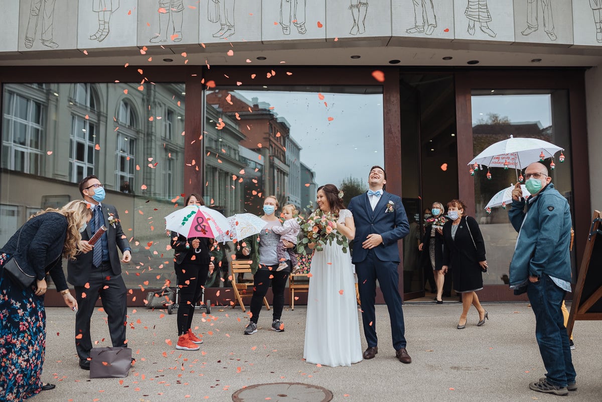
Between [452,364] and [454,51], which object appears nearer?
[452,364]

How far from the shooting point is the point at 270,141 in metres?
10.9

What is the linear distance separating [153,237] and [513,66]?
27.2ft

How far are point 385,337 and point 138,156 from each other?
21.6 feet

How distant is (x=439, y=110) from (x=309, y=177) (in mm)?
3464

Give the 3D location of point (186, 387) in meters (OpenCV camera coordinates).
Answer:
(-1.03, 1.68, 4.66)

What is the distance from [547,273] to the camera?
4.43 meters

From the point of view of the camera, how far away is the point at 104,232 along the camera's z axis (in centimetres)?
553

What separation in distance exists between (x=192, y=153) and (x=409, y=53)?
475 cm

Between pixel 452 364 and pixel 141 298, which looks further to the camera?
pixel 141 298

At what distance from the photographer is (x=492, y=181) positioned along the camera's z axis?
10812mm

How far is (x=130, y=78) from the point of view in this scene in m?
10.8

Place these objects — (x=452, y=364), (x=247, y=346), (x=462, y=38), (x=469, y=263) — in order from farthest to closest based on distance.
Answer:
(x=462, y=38)
(x=469, y=263)
(x=247, y=346)
(x=452, y=364)

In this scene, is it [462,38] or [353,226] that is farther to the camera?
[462,38]

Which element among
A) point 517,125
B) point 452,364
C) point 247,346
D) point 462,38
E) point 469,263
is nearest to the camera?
point 452,364

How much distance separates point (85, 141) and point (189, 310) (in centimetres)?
606

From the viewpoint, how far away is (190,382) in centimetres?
482

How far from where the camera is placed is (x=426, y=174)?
13617 mm

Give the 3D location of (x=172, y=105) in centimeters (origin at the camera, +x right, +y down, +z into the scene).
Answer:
(-268, -198, 1076)

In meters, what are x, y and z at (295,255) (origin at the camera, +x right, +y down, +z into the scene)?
(-0.08, 0.87, 8.28)

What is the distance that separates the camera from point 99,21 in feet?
31.7

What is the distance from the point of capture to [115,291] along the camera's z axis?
219 inches

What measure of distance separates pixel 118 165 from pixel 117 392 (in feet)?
23.0
